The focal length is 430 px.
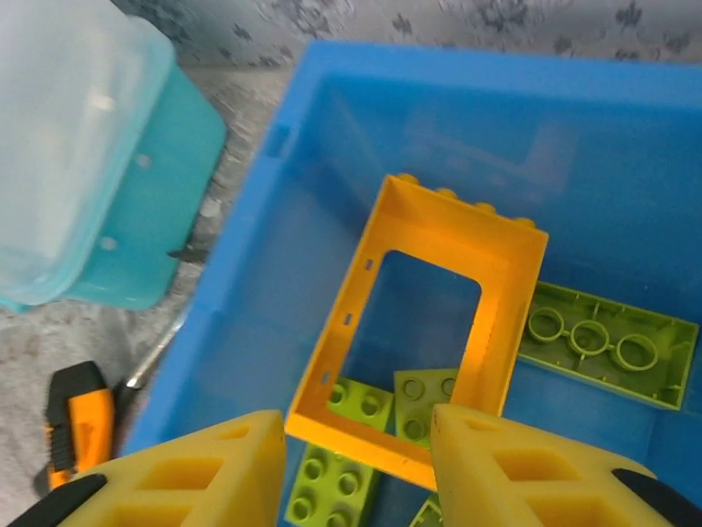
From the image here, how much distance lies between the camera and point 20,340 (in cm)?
29.5

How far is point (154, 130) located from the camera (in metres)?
0.22

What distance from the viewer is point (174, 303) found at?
0.26 meters

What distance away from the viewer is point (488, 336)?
0.17 meters

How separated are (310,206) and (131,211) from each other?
5.03 inches

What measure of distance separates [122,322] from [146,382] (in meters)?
0.05

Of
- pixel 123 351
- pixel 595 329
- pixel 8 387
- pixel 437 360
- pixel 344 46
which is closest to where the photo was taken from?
pixel 344 46

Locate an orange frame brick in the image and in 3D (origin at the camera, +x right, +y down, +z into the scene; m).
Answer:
(427, 209), at (0.029, -0.021, 0.167)

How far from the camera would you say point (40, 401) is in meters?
0.27

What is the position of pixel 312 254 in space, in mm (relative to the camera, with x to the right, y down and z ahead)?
(-14, -3, 151)

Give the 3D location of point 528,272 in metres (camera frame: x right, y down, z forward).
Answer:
(0.065, 0.003, 0.158)

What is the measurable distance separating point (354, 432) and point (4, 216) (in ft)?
0.55

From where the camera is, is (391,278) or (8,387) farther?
(8,387)

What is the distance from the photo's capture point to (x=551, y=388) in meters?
0.18

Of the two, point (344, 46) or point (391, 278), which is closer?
point (344, 46)

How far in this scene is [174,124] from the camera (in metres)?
0.24

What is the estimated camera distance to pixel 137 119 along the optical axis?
21.1cm

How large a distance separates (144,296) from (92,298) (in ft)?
0.10
